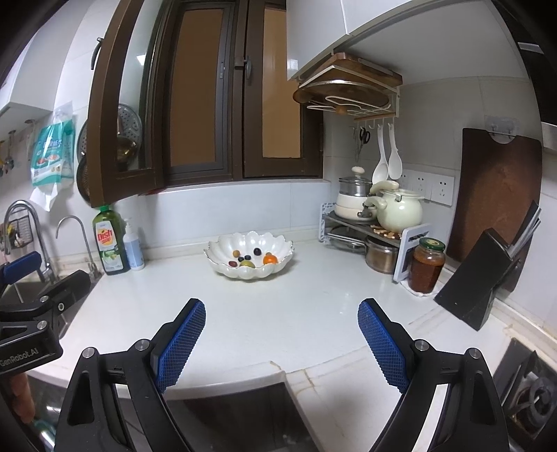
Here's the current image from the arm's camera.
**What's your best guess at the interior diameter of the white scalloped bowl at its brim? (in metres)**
0.26

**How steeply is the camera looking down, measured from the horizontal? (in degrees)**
17

